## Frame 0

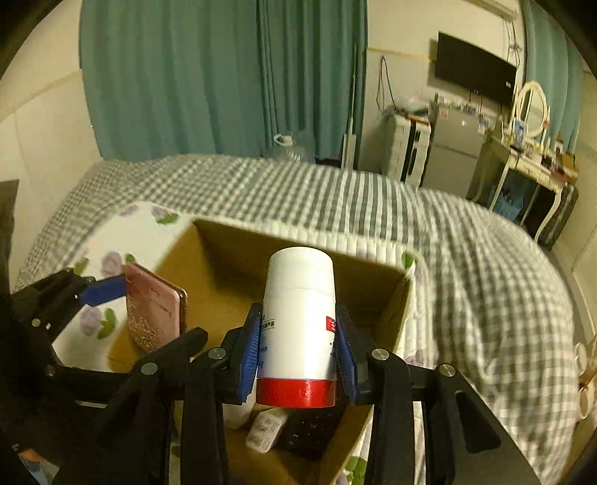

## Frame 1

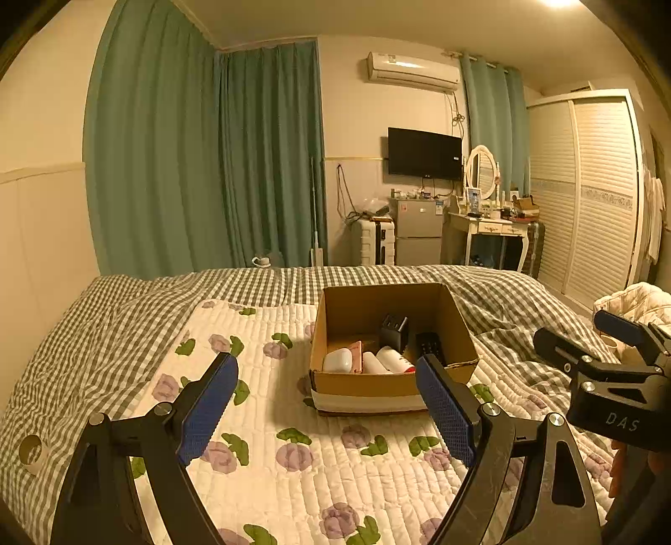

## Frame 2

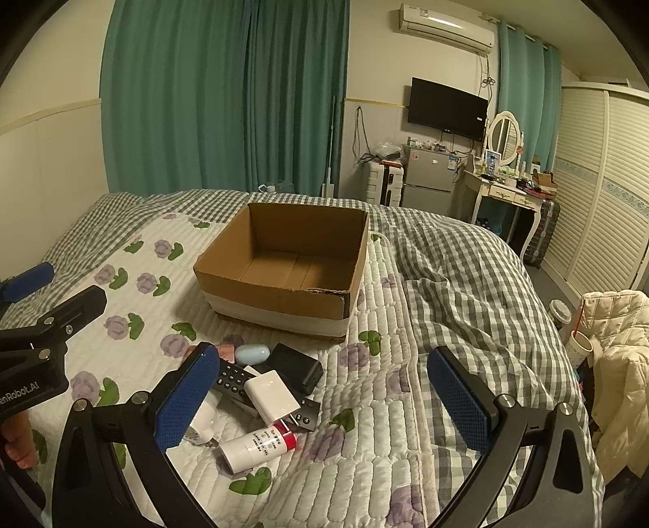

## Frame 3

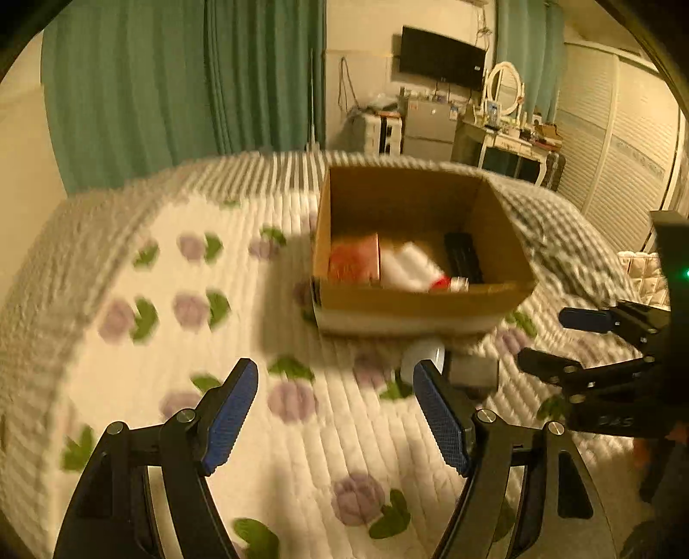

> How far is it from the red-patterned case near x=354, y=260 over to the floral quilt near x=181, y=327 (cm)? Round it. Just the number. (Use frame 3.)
21
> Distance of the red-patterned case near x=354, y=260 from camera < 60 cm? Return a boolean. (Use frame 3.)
True
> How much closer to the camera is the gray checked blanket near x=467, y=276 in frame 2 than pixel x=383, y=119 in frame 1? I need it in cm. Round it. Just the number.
157
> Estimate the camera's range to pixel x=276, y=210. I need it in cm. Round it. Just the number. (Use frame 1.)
228
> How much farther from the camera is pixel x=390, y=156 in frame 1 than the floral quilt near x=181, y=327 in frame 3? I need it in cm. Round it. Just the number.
177
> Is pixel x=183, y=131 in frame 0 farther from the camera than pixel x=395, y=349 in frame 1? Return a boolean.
True
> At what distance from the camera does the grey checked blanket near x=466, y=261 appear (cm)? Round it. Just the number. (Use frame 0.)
27
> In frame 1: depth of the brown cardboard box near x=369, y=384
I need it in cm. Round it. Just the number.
29
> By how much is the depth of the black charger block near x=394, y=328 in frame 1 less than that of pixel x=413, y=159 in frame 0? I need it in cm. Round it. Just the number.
98
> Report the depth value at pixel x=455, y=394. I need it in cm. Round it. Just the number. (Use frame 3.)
8
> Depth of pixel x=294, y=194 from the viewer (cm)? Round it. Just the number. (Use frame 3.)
44
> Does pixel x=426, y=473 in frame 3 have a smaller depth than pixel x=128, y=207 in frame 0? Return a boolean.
True
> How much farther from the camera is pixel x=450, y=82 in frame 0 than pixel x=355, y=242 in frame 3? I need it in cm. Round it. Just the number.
77
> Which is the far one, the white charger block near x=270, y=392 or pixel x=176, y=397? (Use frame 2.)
white charger block near x=270, y=392
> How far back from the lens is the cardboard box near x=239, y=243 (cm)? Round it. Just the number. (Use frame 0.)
23
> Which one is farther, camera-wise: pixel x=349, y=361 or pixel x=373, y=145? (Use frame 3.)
pixel x=373, y=145
